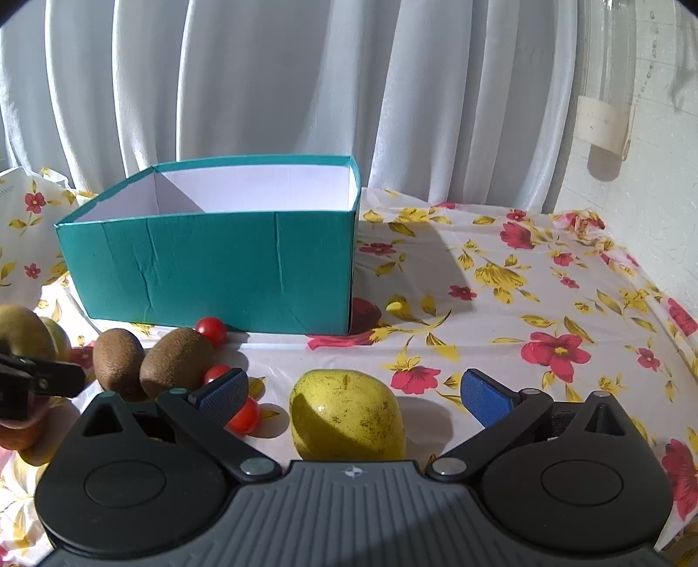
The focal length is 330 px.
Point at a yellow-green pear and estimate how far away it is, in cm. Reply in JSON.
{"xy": [347, 419], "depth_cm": 14.9}
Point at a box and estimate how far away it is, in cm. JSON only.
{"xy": [210, 266], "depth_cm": 23.3}
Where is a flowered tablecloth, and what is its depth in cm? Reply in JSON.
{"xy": [545, 305], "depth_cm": 33.0}
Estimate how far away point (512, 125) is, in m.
0.524
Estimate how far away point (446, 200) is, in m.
0.591
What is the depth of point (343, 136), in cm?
50.8
